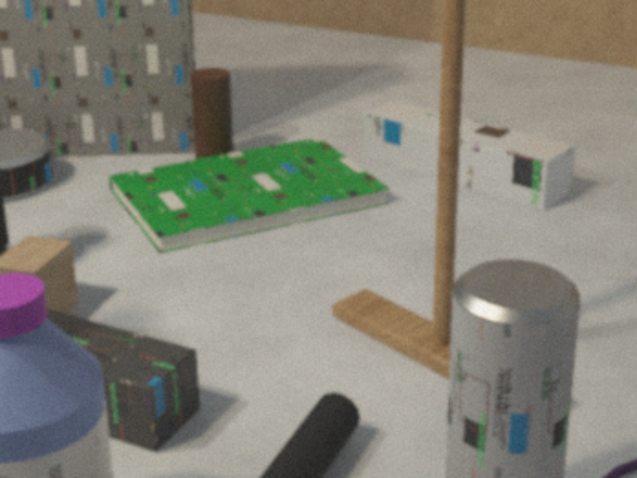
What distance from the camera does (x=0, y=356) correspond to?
1.417 ft

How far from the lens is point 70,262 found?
702 millimetres

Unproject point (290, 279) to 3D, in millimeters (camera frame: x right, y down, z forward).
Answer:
(-19, 27, 746)

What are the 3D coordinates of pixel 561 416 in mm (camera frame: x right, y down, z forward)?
(103, 75, 463)

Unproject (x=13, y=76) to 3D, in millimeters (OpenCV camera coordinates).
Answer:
(-259, -138, 919)

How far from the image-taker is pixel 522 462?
464 millimetres

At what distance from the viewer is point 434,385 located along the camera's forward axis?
0.63m

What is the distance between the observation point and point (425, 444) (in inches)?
22.81

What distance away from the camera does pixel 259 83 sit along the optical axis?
1136 mm

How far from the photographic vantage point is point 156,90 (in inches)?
36.65

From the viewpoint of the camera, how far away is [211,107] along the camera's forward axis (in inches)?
35.64

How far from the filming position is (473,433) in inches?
18.36
